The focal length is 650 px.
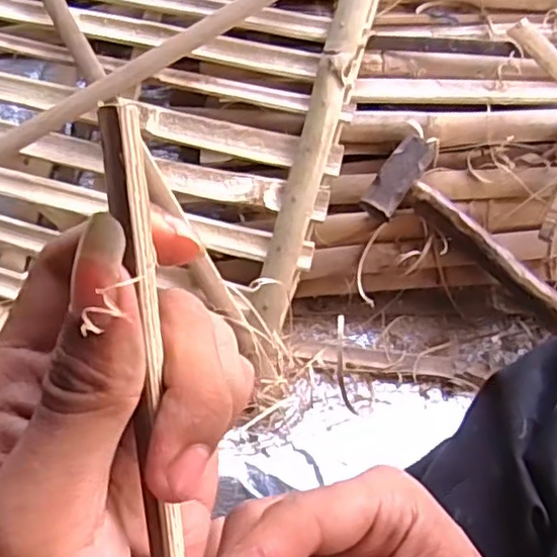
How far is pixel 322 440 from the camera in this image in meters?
0.59

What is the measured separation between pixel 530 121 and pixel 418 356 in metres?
0.24

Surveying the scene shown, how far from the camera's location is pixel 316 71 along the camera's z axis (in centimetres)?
61.2

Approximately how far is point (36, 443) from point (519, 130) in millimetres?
568

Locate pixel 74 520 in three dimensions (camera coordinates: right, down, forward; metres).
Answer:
(-0.041, 0.049, 0.134)

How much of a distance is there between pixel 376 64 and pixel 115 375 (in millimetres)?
564

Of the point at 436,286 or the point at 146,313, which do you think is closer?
the point at 146,313

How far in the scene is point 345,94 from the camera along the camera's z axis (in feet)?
2.00

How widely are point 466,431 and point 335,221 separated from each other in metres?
0.23

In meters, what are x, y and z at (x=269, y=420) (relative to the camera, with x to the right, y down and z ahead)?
(-0.008, 0.126, 0.592)

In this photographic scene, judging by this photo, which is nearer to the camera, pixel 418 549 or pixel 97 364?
pixel 97 364

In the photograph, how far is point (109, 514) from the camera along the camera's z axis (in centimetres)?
14.3

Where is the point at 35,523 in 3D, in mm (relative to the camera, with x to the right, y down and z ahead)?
(-48, 48, 130)

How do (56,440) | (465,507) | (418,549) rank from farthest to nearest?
(465,507), (418,549), (56,440)

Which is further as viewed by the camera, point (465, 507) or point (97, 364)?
point (465, 507)

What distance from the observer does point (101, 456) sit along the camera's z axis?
0.14 m

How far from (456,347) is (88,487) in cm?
53.5

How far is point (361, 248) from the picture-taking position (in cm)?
62.5

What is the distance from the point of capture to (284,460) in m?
0.57

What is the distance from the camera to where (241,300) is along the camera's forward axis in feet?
1.96

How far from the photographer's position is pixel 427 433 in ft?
1.96

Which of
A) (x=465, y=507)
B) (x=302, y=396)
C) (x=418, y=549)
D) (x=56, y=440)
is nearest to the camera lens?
(x=56, y=440)

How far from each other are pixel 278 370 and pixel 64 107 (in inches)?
13.23
